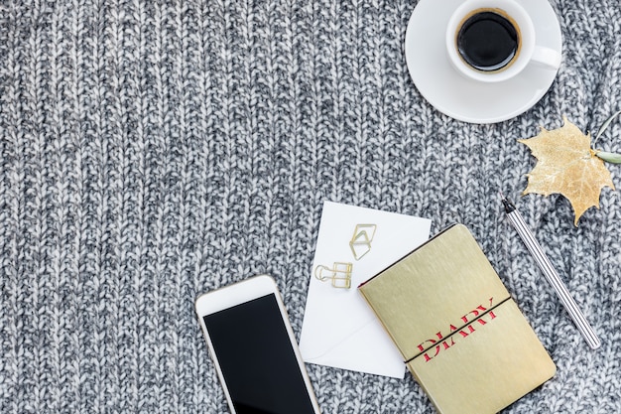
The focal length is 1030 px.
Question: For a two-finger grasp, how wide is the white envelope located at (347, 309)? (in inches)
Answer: It measures about 3.5 in.

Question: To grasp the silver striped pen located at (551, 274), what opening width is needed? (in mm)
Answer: It's about 8 mm across.

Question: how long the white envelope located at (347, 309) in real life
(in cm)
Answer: It measures roughly 13.2 cm.

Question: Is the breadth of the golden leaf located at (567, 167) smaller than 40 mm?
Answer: No.

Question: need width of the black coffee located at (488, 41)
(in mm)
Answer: I'd estimate 49 mm.

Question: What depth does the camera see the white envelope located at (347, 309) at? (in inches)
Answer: Approximately 33.5 in.

